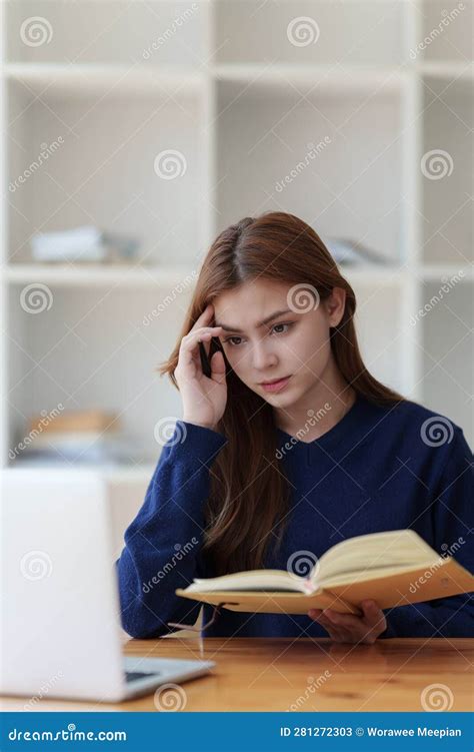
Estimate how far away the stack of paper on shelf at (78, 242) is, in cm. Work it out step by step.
Endpoints: (30, 245), (140, 243)
Real span ≈ 16.7 cm
Apparent span = √((140 − 30)² + (245 − 243)²) = 110 px
Focal length ≈ 1700 px
Distance = focal length × real span ÷ apparent span = 1700 × 16.7 ÷ 110 = 258.1 cm
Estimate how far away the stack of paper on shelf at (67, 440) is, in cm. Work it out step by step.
Endpoints: (17, 444), (130, 444)
Real span ≈ 17.3 cm
Apparent span = 130 − 17 = 113 px
Distance = focal length × real span ÷ apparent span = 1700 × 17.3 ÷ 113 = 260.3 cm
